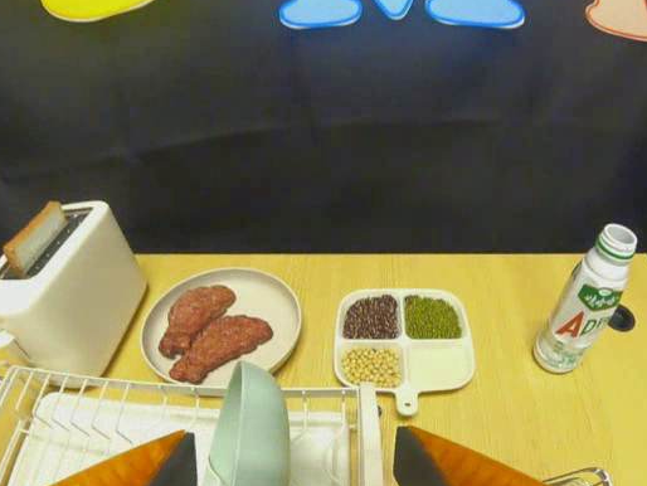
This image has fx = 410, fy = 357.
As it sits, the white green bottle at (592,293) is 197 millimeters tall.
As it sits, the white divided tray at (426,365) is 17 millimeters tall.
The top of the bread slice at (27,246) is 189 millimeters above the table.
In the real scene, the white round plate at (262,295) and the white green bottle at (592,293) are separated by 392 millimeters, point to point.
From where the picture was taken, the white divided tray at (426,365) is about 419 millimeters away.
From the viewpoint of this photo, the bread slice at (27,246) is 394 millimeters away.
